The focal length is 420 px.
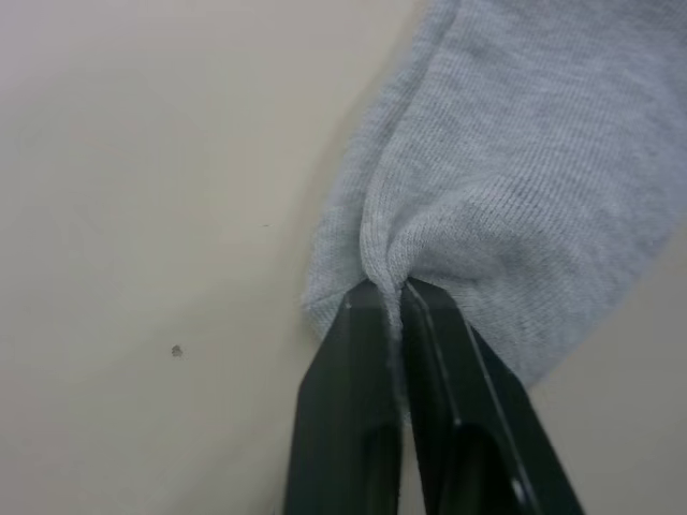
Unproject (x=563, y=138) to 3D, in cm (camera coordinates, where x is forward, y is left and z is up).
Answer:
(9.8, -5.1, 2.8)

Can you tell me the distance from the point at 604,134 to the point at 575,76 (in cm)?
1.8

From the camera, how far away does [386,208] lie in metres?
0.097

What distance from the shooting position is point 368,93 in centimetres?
10.8

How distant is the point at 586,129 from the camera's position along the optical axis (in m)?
0.099

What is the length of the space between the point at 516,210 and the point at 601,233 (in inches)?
0.87

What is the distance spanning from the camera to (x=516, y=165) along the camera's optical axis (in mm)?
95

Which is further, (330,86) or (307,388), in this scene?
(330,86)

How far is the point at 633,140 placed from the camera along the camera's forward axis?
3.95 inches

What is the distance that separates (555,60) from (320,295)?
84mm

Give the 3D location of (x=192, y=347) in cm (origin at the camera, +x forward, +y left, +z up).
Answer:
(10.7, 3.9, -2.3)

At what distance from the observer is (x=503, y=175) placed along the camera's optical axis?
0.094 m

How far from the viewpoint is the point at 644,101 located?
0.344 ft

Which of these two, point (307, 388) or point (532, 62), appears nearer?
point (307, 388)

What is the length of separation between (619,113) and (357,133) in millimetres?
64

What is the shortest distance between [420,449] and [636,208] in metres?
0.076

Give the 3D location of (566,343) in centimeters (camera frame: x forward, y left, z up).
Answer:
(9.4, -5.0, -2.0)

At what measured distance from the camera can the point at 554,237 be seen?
9.0cm

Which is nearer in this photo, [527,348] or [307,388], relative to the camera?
[307,388]

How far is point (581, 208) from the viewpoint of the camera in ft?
0.304

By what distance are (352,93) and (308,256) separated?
44mm
